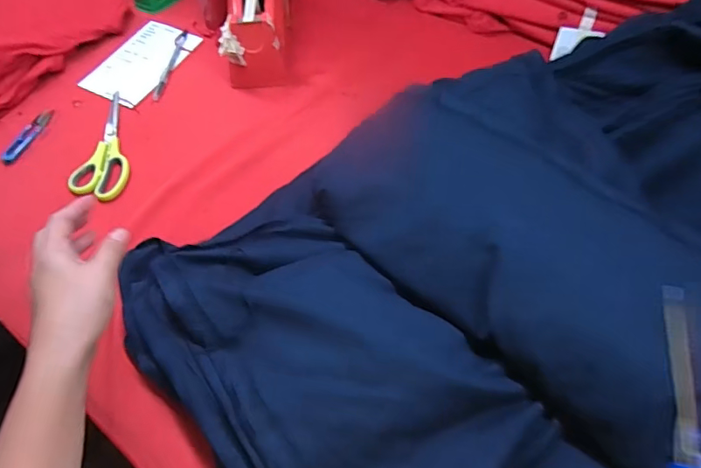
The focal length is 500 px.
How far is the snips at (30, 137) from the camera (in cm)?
68.0
